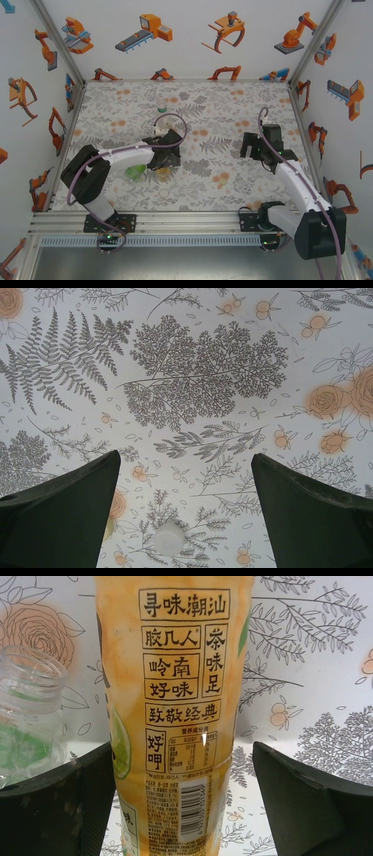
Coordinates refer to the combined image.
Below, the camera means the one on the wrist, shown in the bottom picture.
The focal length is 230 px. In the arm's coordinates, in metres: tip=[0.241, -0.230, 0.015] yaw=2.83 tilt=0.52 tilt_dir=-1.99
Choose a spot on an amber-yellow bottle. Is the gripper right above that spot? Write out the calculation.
Amber-yellow bottle: pixel (175, 692)
Going straight down, the gripper lands at: (186, 745)
Gap right in the image ~ -0.006 m
Gap up in the image ~ 0.050 m
Image right, in the arm's axes = (cos(yaw), sin(yaw)) = (cos(2.83), sin(2.83)) = (-0.952, 0.307)
Image up, in the arm's axes = (-sin(yaw), cos(yaw)) = (-0.307, -0.952)
Move = gap right * image right + gap up * image up = -0.006 * (-0.952, 0.307) + 0.050 * (-0.307, -0.952) = (-0.010, -0.049) m
Goal = tip + move = (0.241, -0.230) + (-0.010, -0.049) = (0.231, -0.279) m
Distance to move = sqrt((-0.010)**2 + (-0.049)**2) = 0.050 m
Lined up (within 0.02 m)? 0.050 >= 0.02, so no
